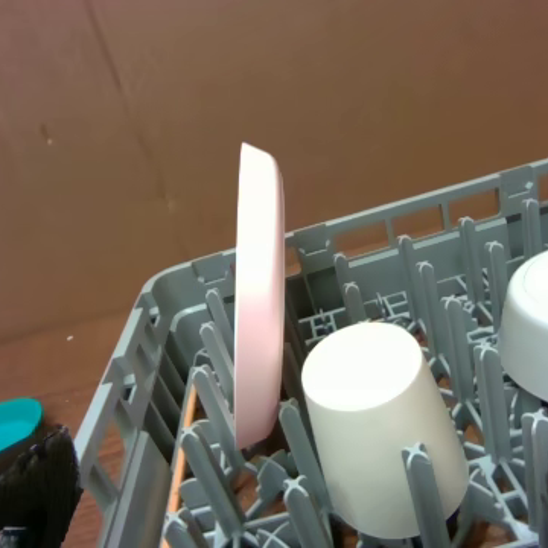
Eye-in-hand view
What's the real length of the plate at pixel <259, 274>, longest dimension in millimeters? ~148 mm
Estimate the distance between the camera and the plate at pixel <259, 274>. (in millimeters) ~227 mm
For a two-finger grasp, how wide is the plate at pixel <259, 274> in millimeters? ~22 mm
